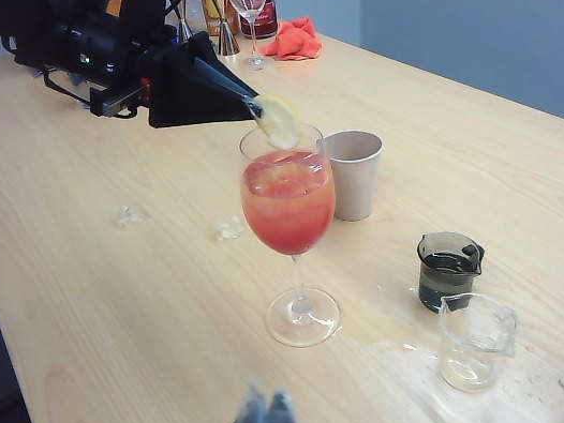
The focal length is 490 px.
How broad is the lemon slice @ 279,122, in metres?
0.031 metres

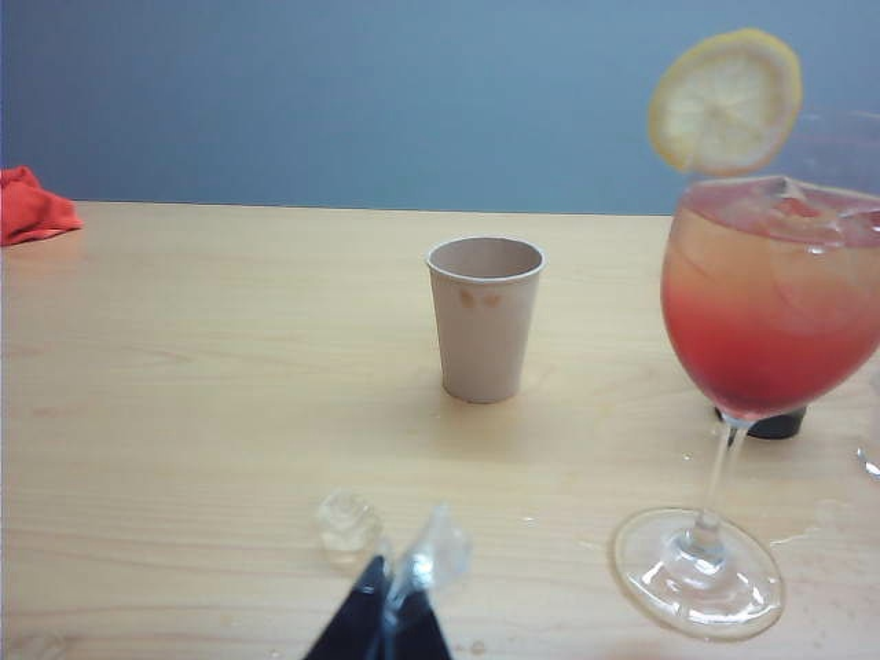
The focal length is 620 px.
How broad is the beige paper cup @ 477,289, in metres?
0.059 metres

